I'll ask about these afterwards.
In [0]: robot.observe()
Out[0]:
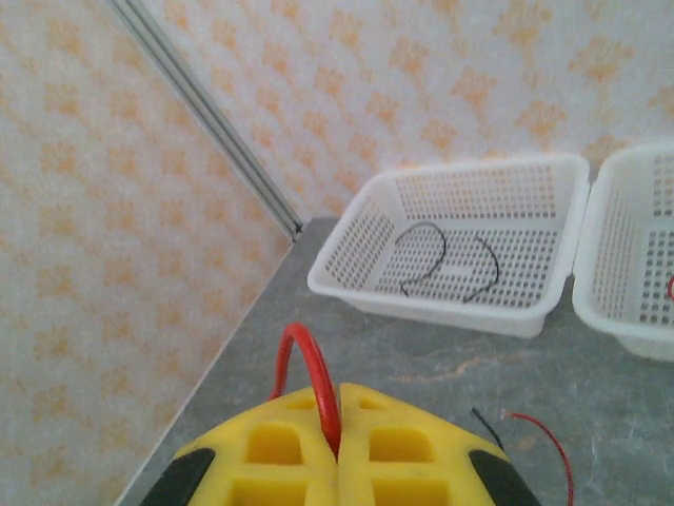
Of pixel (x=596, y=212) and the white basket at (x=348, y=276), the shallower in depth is pixel (x=596, y=212).
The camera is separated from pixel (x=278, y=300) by 79.1 centimetres.
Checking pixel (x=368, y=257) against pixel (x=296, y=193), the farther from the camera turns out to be pixel (x=296, y=193).
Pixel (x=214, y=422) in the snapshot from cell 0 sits 65.5 centimetres from the camera.
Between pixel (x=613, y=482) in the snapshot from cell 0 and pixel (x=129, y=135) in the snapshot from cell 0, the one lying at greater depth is pixel (x=129, y=135) in the snapshot from cell 0.
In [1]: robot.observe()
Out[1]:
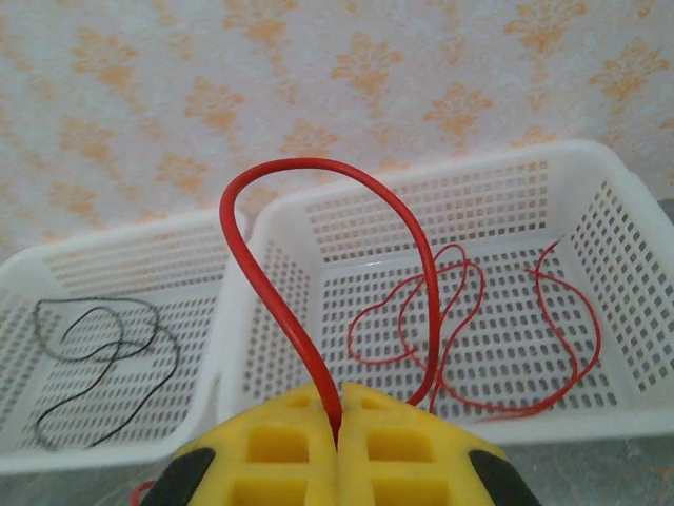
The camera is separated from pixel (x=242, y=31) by 32.7 centimetres.
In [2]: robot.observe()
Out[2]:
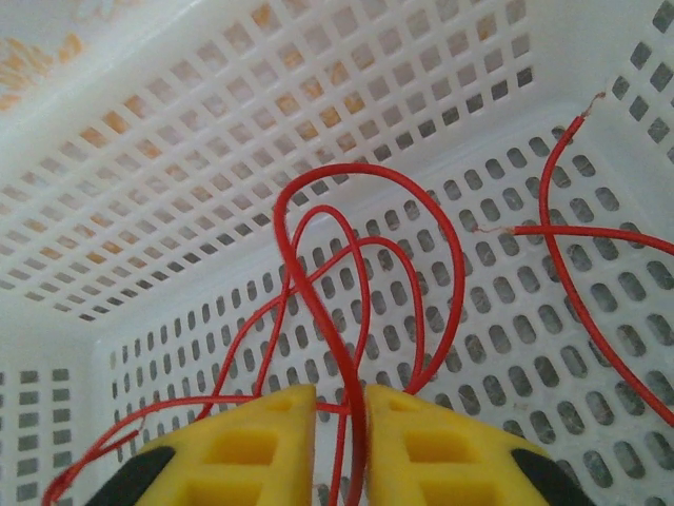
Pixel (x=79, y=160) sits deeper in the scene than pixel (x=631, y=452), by 2.3 centimetres.
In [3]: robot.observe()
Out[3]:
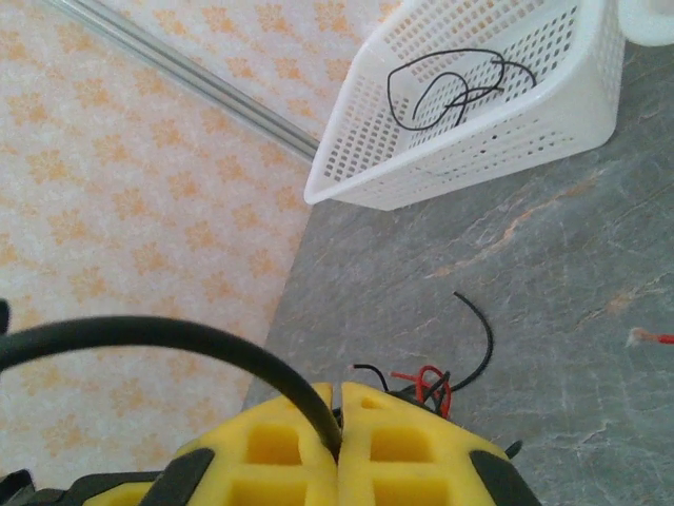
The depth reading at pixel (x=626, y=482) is 21.5 centimetres.
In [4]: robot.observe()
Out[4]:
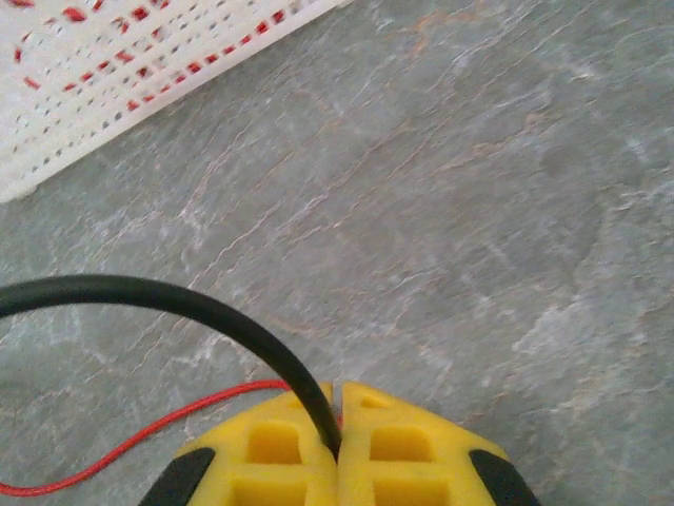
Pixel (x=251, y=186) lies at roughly 20.2 centimetres from the camera.
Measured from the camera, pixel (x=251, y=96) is 22.7 centimetres away.
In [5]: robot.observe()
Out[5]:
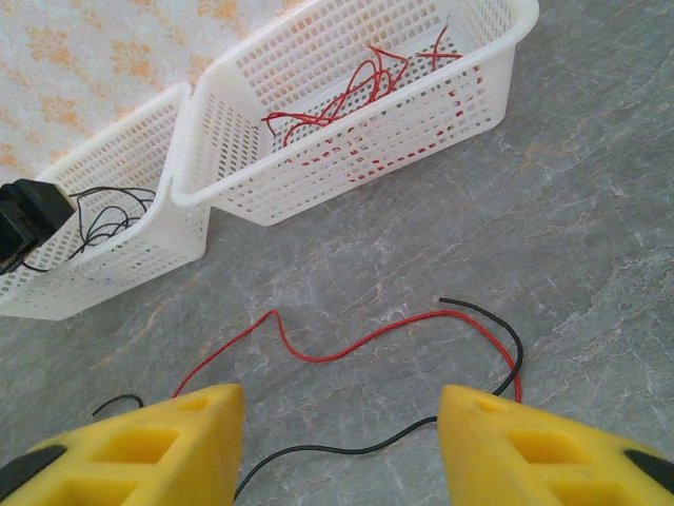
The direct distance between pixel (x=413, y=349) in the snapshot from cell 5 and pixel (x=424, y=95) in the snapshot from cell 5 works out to 19.3 centimetres.
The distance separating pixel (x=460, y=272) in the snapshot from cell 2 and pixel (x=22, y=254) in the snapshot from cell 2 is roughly 18.5 centimetres.
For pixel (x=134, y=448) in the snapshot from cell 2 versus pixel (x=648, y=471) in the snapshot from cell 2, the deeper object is pixel (x=134, y=448) in the snapshot from cell 2.
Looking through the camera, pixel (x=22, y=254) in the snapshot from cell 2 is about 17.9 centimetres away.
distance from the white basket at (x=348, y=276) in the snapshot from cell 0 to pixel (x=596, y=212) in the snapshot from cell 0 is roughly 35.4 centimetres
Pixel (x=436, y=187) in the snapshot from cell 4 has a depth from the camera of 16.8 centimetres.
